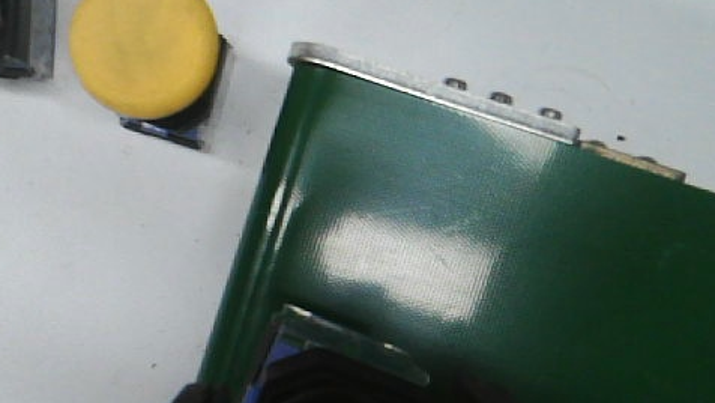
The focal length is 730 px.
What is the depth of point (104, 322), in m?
0.26
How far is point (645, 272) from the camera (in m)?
0.20
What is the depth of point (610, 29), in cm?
27.0
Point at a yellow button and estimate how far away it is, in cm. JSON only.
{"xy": [144, 38], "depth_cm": 18.8}
